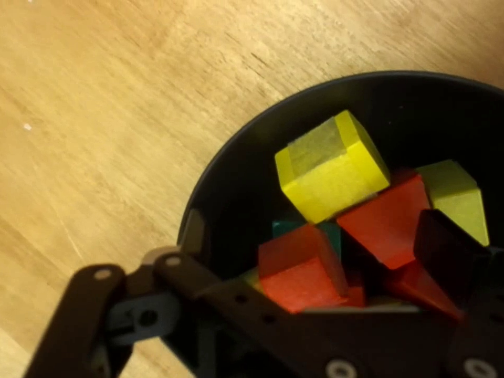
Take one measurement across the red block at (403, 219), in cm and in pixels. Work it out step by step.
True size ≈ 3.3 cm
Opposite edges: (363, 247), (429, 202)
Size in the image = √((429 − 363)² + (247 − 202)²) = 80 px
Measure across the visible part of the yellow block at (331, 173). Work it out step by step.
True size ≈ 3.8 cm
Opposite edges: (306, 133), (352, 206)
Size in the image = √((352 − 306)² + (206 − 133)²) = 86 px
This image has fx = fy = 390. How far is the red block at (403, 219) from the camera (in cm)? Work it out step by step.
Distance = focal length × true size / size in the image = 390 × 3.3 / 80 = 16.1 cm
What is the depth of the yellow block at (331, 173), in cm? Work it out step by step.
Distance = focal length × true size / size in the image = 390 × 3.8 / 86 = 17.2 cm
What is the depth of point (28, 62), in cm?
23.8
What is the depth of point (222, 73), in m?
0.21
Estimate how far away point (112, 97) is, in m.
0.23
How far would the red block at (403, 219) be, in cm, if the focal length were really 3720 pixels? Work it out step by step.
Distance = focal length × true size / size in the image = 3720 × 3.3 / 80 = 153.4 cm
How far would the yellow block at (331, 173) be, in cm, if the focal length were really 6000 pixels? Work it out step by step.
Distance = focal length × true size / size in the image = 6000 × 3.8 / 86 = 265.1 cm
